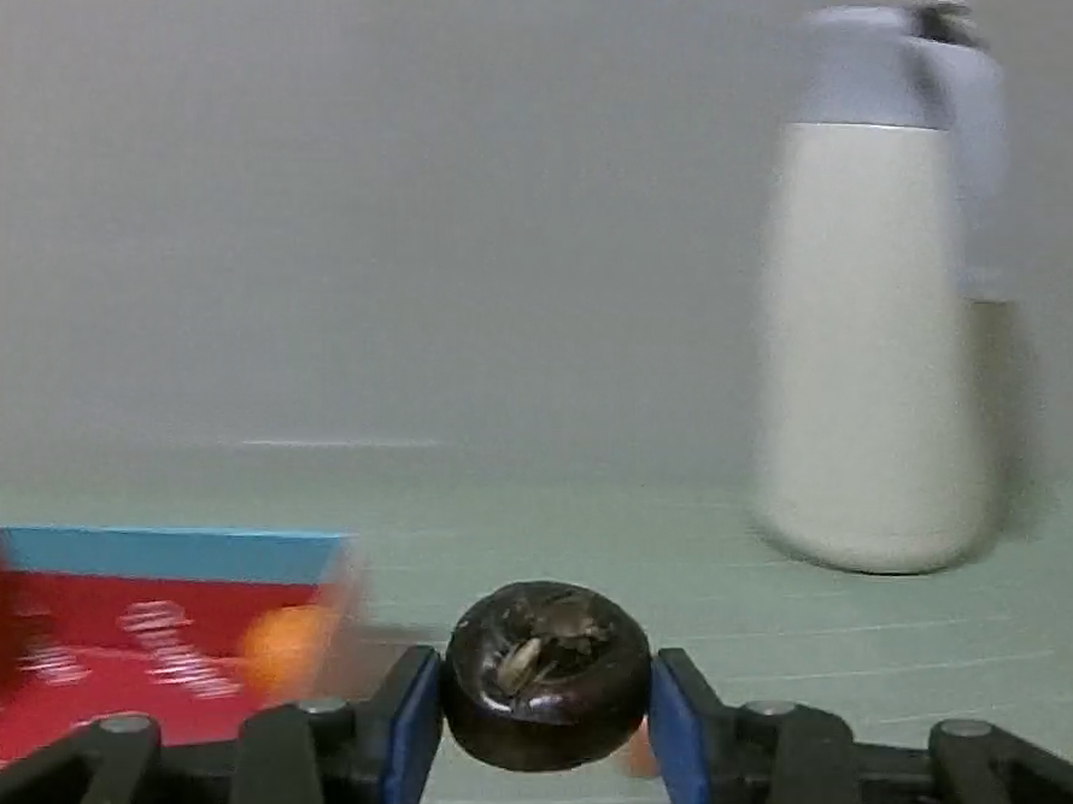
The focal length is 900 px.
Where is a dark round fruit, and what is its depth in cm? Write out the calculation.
Pixel: (547, 680)
Edge pixels: (446, 676), (649, 676)
Apparent size = 649 - 446 = 203 px
True size ≈ 3.1 cm
Distance from the camera = focal length · true size / apparent size = 900 · 3.1 / 203 = 13.7 cm
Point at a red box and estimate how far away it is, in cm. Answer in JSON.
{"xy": [39, 631], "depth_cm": 33.4}
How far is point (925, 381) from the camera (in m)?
0.372
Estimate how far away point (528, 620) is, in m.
0.139
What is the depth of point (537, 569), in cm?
42.1
